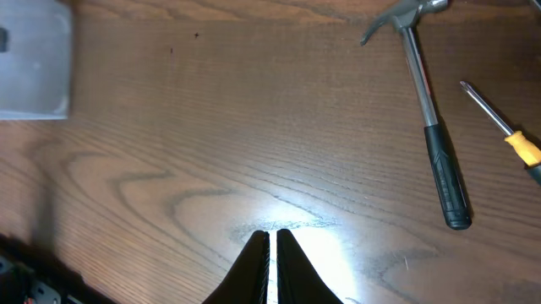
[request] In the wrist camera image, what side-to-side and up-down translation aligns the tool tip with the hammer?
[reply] Move the gripper 10.5 cm right and 8.0 cm up.
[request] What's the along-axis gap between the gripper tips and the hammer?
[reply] About 16.9 cm.
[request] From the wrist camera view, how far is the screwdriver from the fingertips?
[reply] approx 20.2 cm
